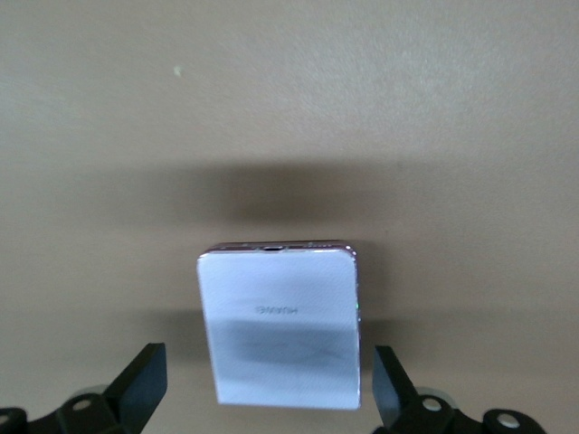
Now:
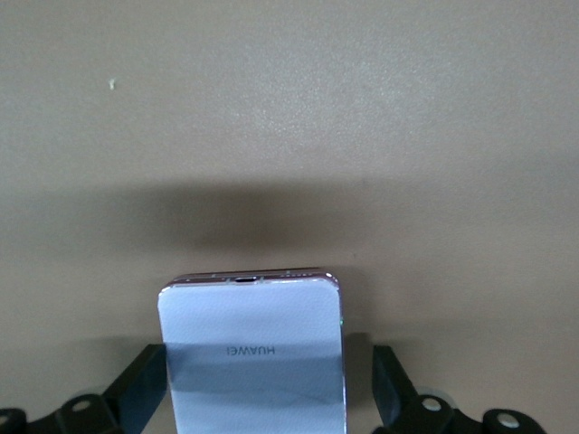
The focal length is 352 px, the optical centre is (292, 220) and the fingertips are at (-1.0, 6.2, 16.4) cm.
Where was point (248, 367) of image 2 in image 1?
[274, 324]
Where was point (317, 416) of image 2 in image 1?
[334, 374]
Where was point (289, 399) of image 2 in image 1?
[309, 353]
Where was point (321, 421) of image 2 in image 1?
[338, 379]
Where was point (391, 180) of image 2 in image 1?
[424, 164]
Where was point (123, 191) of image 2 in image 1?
[183, 165]
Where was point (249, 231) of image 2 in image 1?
[291, 205]
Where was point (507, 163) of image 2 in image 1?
[540, 151]
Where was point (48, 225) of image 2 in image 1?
[120, 193]
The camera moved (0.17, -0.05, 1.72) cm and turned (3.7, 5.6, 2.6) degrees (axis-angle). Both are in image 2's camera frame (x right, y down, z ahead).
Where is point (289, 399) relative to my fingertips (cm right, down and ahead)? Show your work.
Match in image 1: (309, 353)
Lens distortion: small
Corrected for the turn = (309, 353) rotated by (-3.7, -5.6, -2.6) degrees = (281, 379)
Shift in y = 379 - 399 = -20 px
Pixels from centre = 379 - 220 = 159 px
Depth = (focal length * move down - pixels from centre * move ahead) / shift = (352 * (-0.05) - 159 * 1.72) / (-20) = (-17.6 - 273.48) / (-20) = -291.08 / (-20) = 14.6 cm
Right of the camera = (x - centre x) * depth / focal length = (289 - 292) * 14.6 / 352 = -0.1 cm
Down from the camera = (y - centre y) * depth / focal length = (399 - 220) * 14.6 / 352 = 7.4 cm
From the fingertips = (right, down, depth) - fingertips = (-0.1, 7.4, 14.6) - (-1.0, 6.2, 16.4) = (0.9, 1.2, -1.8) cm
Between the fingers? maybe
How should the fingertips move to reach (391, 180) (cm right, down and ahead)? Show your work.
Match in image 1: (424, 164)
Lens distortion: small
Corrected for the turn = (424, 164) rotated by (-3.7, -5.6, -2.6) degrees = (383, 184)
Shift in x = 383 - 391 = -8 px, too small to triangulate
Depth by eye ~ 14.7 cm
Right of the camera = (x - centre x) * depth / focal length = (391 - 292) * 14.7 / 352 = 4.1 cm
Down from the camera = (y - centre y) * depth / focal length = (180 - 220) * 14.7 / 352 = -1.7 cm
From the fingertips = (right, down, depth) - fingertips = (4.1, -1.7, 14.7) - (-1.0, 6.2, 16.4) = (5.1, -7.9, -1.7) cm
Between the fingers? no
